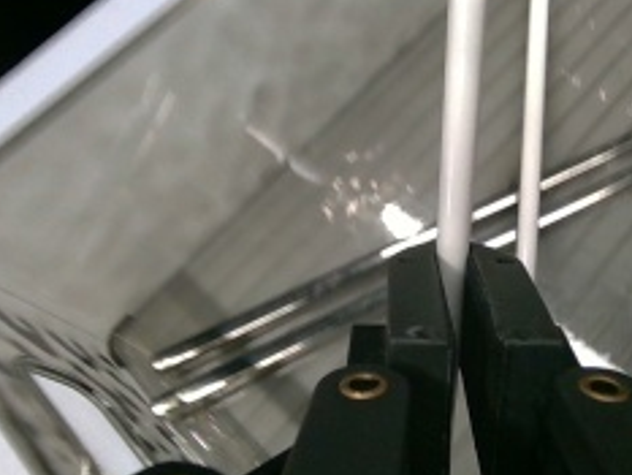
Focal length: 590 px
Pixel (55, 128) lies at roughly 15.7cm from the camera.
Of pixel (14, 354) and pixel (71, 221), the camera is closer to pixel (14, 354).
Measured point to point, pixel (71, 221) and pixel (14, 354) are 4.5cm apart.
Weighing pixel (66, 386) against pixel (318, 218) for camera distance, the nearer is pixel (66, 386).
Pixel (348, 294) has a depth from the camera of 18.7cm.
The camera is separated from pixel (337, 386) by 6.9cm.
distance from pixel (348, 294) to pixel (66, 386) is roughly 8.1cm
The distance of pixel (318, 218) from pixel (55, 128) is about 8.4cm.
